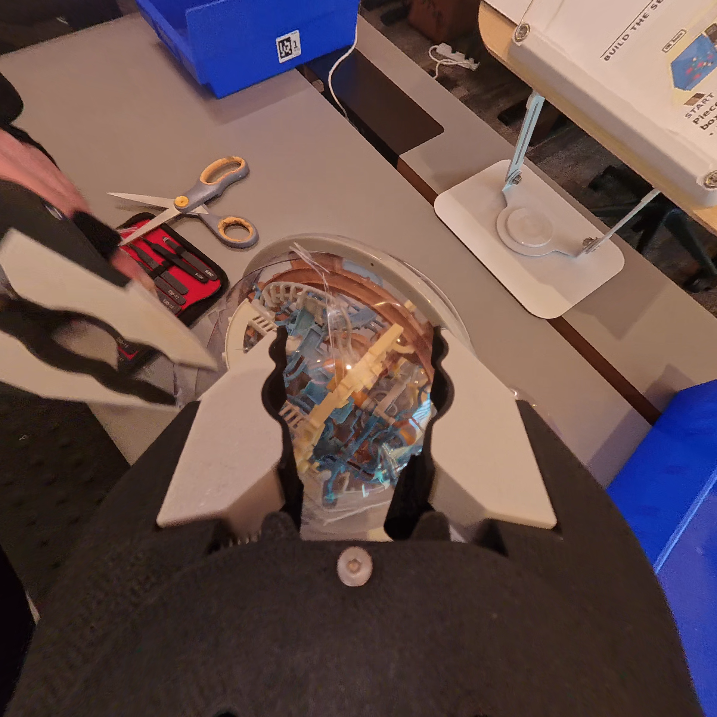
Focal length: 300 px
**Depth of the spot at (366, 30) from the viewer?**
Approximately 53.9 cm

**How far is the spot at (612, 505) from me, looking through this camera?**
Approximately 6.3 cm

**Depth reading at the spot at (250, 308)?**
Approximately 17.7 cm

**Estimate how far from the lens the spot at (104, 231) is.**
Approximately 15.9 cm

